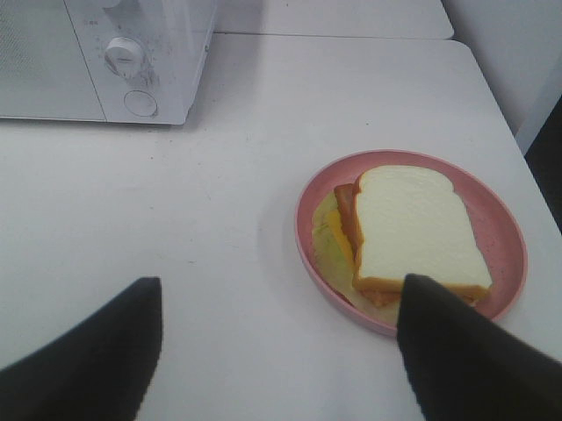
In order to align with the sandwich at (417, 224), should the arm translate left or right?
Aligning the TCP with the sandwich at (417, 224) requires a shift to the right.

Give the along-axis distance from the fingertip plane to the sandwich at (417, 224). Use centimeters.
Counting only the direction the gripper points, the sandwich at (417, 224) is ahead of the jaw tips by 24.7cm.

how much left or right till im lined up with the round pink plate at (500, 206)
Use centimeters.
The TCP must translate sideways to align with the round pink plate at (500, 206), by 21.6cm right.

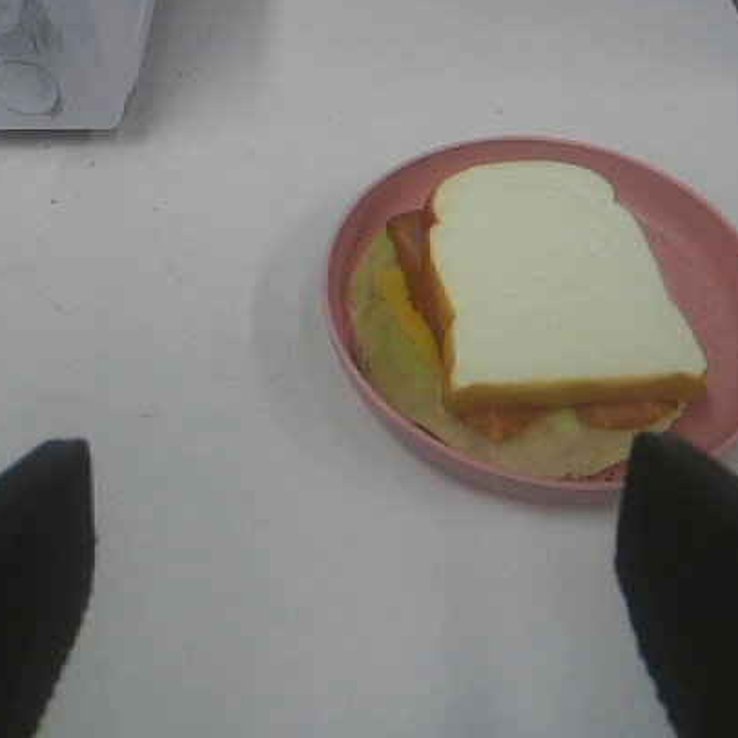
In order to align with the round pink plate at (722, 274), should the arm translate left or right?
Aligning the TCP with the round pink plate at (722, 274) requires a shift to the right.

Give the along-axis distance from the fingertip plane to the round pink plate at (722, 274). Use centimeters.
Counting only the direction the gripper points, the round pink plate at (722, 274) is ahead of the jaw tips by 31.5cm.

how much left or right till im lined up with the sandwich at (549, 292)
Use centimeters.
The TCP must translate sideways to align with the sandwich at (549, 292), by 9.0cm right.

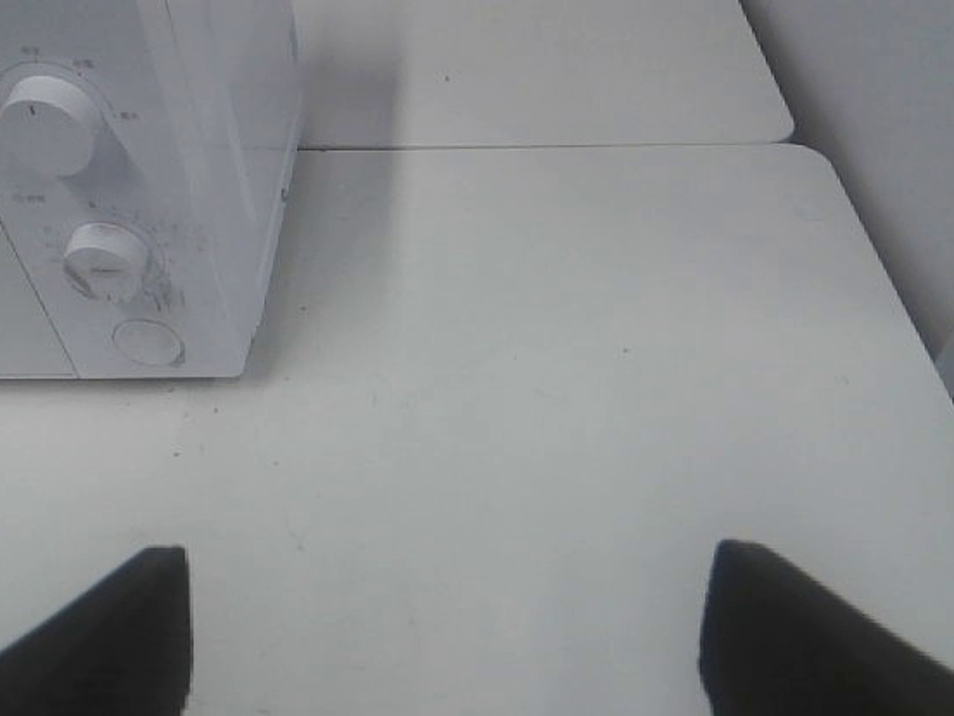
In order to align with the round button, should the arm translate left or right?
Aligning the TCP with the round button requires a shift to the left.

Give the along-axis distance from the fingertip plane to the round button. Use centimeters.
Counting only the direction the gripper points, the round button is ahead of the jaw tips by 34.2cm.

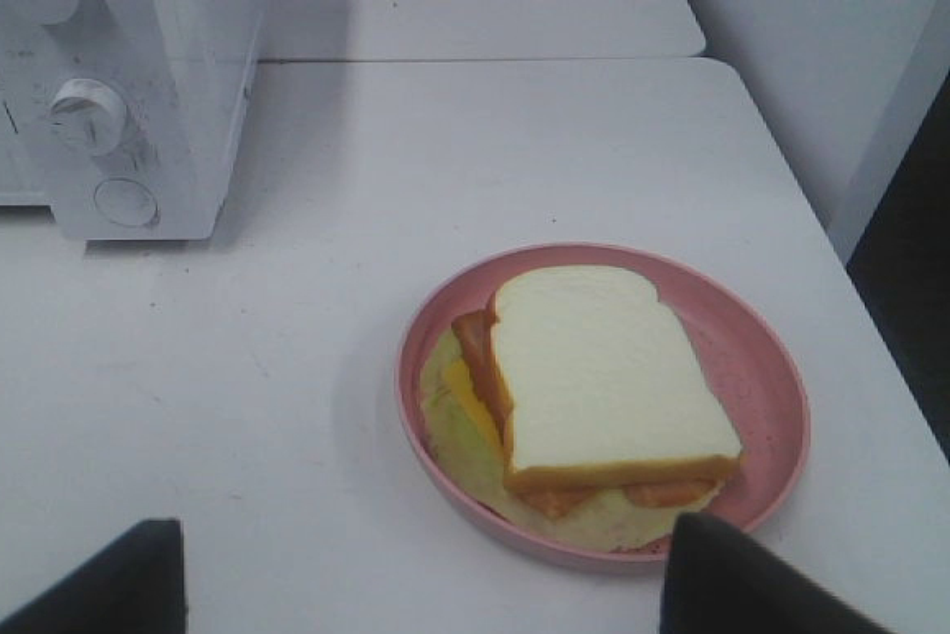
In order to align with the dials at (91, 115), should the arm translate left or right?
Aligning the TCP with the dials at (91, 115) requires a shift to the left.

Give the along-axis distance from the fingertip plane to the dials at (91, 115). Use centimeters.
Counting only the direction the gripper points, the dials at (91, 115) is ahead of the jaw tips by 35.1cm.

